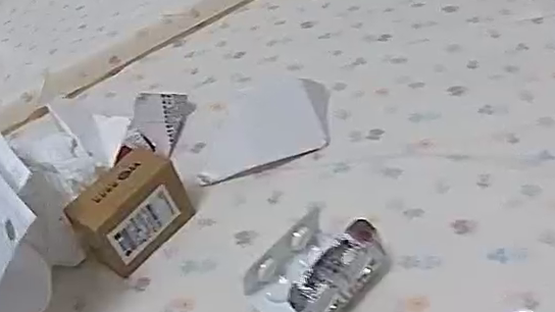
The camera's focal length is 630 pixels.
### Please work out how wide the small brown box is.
4.9 cm

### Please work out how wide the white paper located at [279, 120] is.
6.0 cm

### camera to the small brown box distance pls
25.6 cm

